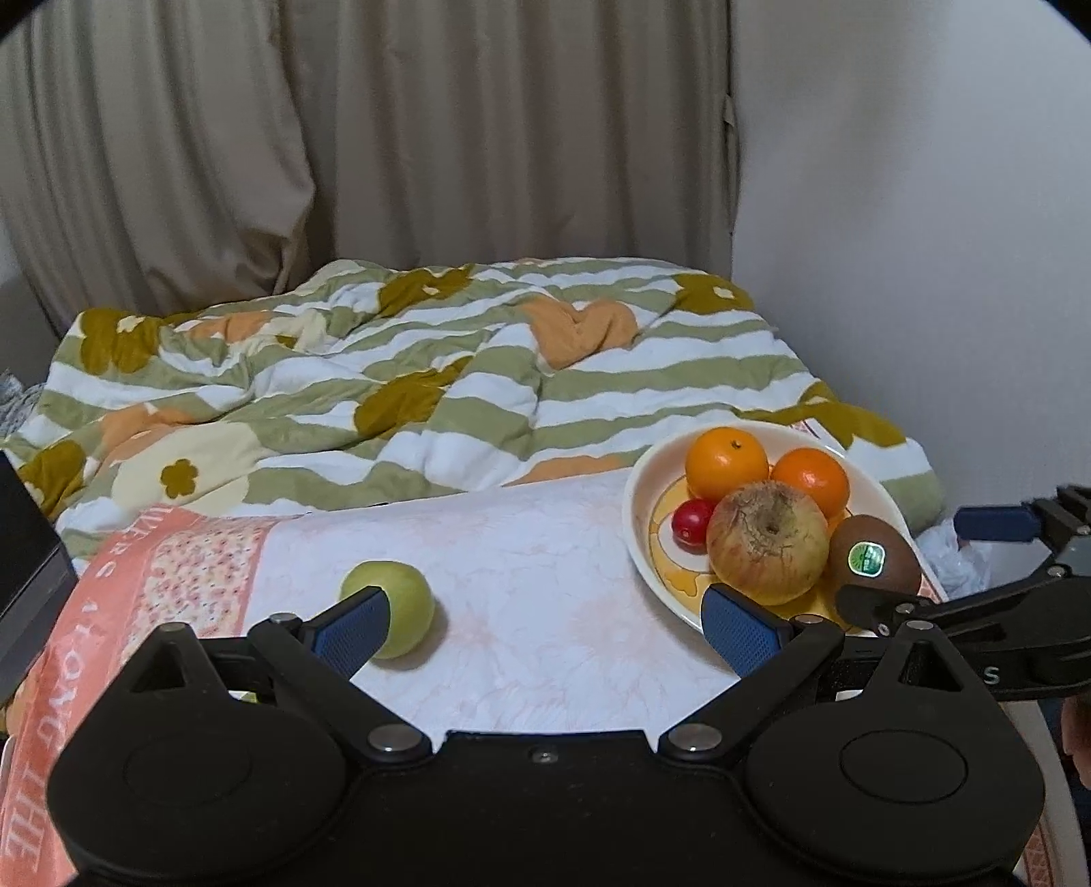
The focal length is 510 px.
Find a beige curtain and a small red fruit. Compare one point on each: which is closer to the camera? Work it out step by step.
Beige curtain: at (355, 150), depth ≈ 102.6 cm
Small red fruit: at (693, 522), depth ≈ 30.8 cm
Depths: 30.8 < 102.6
Closer to the camera: small red fruit
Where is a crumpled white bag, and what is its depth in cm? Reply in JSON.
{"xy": [955, 557], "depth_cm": 59.9}
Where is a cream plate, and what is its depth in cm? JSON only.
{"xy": [637, 492], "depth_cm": 32.5}
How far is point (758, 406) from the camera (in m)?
0.741
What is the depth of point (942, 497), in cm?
49.2
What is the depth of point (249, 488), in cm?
64.5
